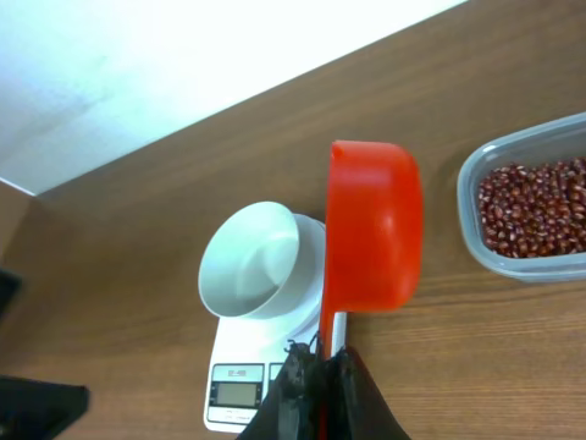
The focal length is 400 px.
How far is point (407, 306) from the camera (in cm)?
36.7
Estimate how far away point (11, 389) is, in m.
0.214
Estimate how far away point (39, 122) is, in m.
0.781
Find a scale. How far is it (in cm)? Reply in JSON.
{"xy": [252, 340], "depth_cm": 40.3}
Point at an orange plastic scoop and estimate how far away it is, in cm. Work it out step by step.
Position in the image: (374, 199)
Edge pixels: (326, 248), (420, 254)
Size in the image = sqrt((420 - 326)^2 + (254 - 248)^2) = 94 px
True size ≈ 2.3 cm
Distance from the camera = focal length * true size / size in the image = 400 * 2.3 / 94 = 9.8 cm
